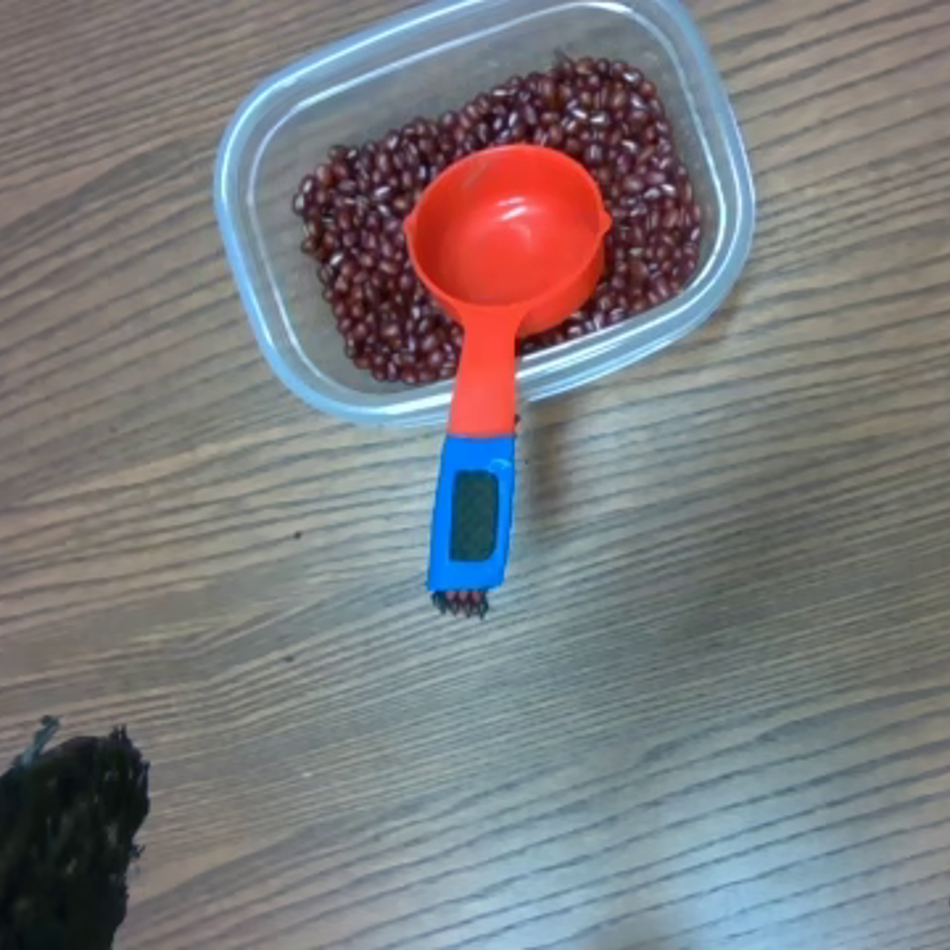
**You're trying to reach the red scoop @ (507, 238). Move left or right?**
left

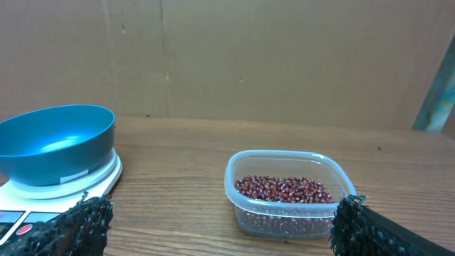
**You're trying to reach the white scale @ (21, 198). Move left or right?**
left

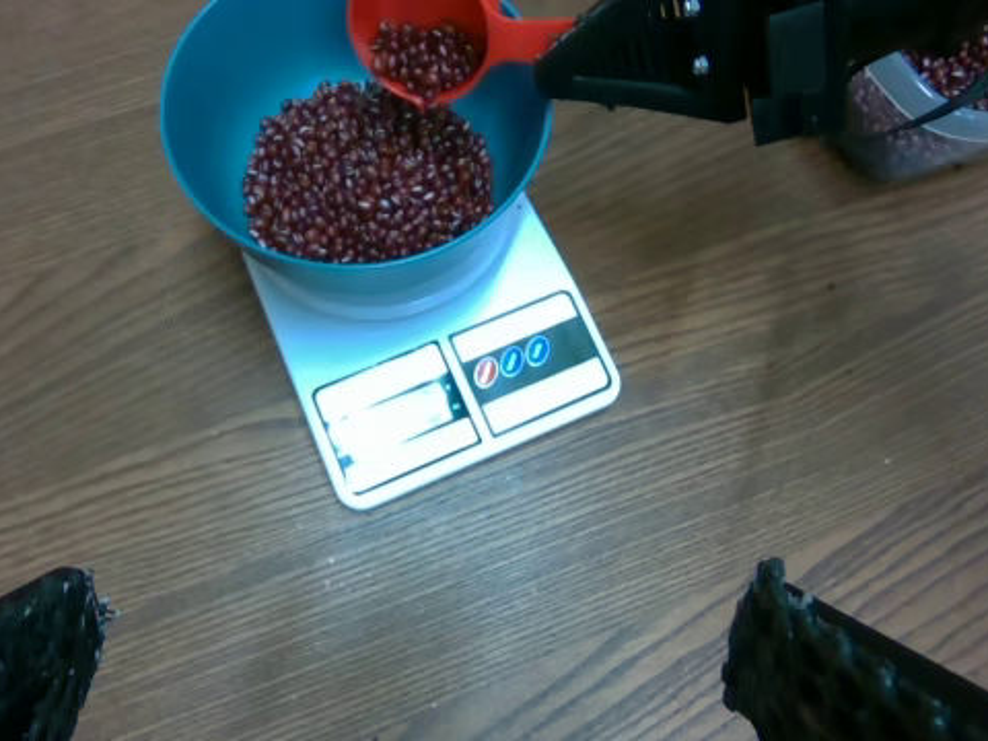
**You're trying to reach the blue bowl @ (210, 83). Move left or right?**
left

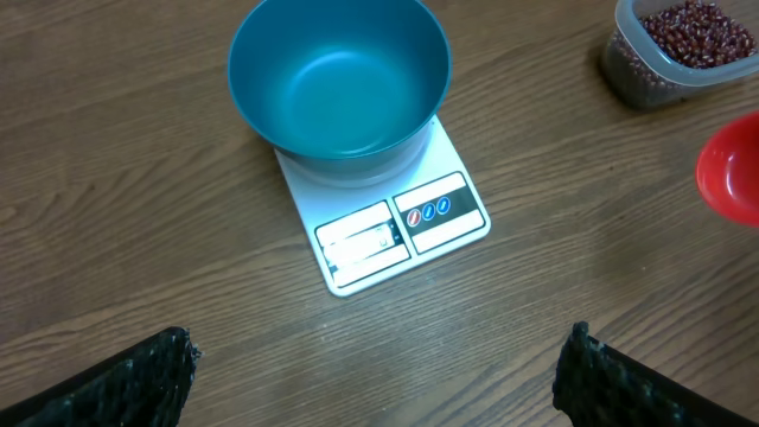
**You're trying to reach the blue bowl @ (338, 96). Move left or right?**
left

